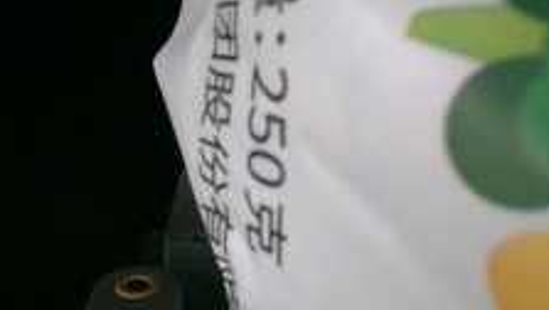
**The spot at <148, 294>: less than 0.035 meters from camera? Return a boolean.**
false

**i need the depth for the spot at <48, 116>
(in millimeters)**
886 millimeters

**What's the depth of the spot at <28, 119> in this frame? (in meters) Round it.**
0.88 meters

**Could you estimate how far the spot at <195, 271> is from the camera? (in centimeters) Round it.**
9 centimeters

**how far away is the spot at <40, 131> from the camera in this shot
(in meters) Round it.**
0.89 meters

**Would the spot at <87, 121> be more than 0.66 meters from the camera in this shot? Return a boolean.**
true

